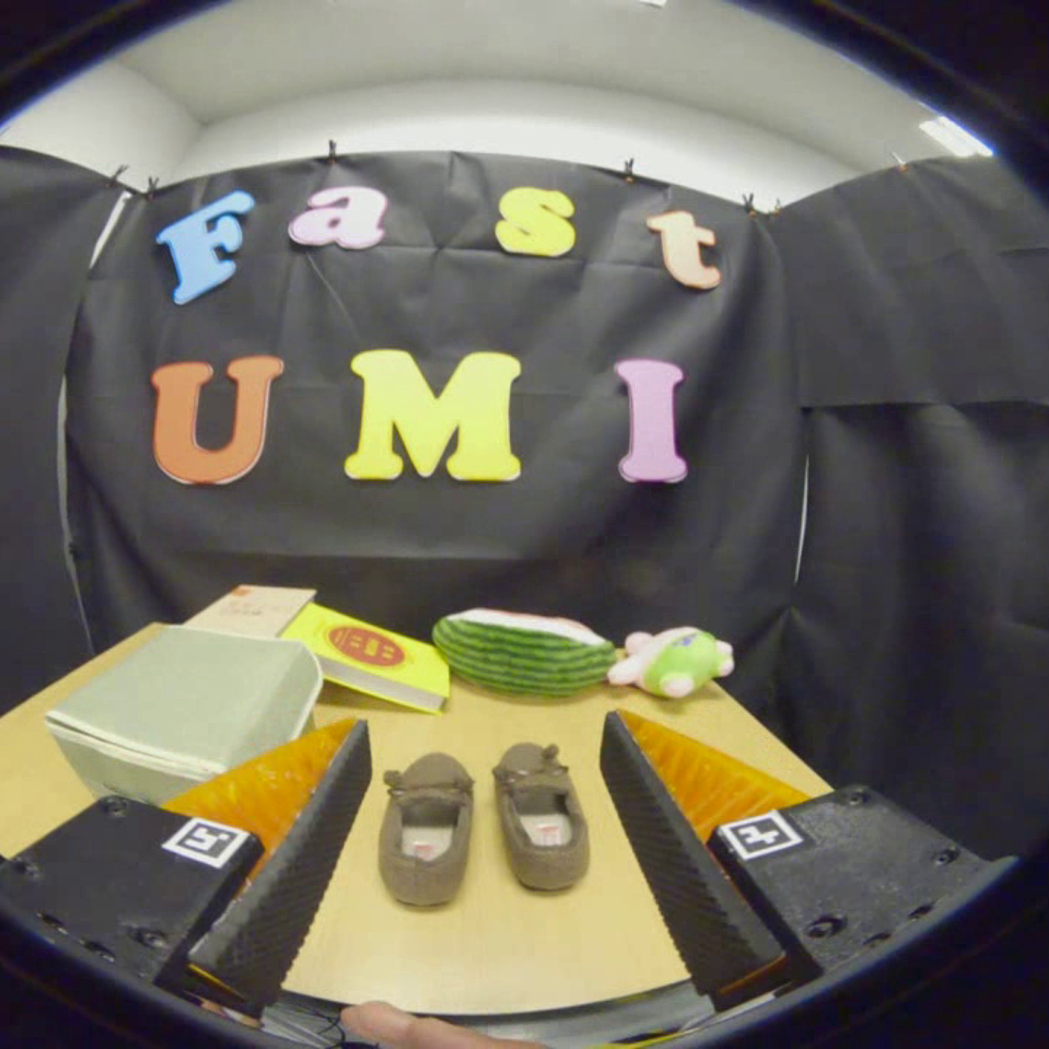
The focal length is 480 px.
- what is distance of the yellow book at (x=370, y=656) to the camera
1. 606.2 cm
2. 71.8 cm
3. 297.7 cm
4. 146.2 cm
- 2
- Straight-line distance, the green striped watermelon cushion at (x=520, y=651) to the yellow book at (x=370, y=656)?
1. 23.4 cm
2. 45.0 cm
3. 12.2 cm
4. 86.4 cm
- 1
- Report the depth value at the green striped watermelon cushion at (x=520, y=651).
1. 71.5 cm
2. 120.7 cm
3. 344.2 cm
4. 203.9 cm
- 1
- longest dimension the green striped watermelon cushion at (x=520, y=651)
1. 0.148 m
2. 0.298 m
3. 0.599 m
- 2
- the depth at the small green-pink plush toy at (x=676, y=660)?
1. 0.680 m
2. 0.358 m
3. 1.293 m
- 1
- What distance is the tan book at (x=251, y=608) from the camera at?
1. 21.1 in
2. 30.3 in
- 2
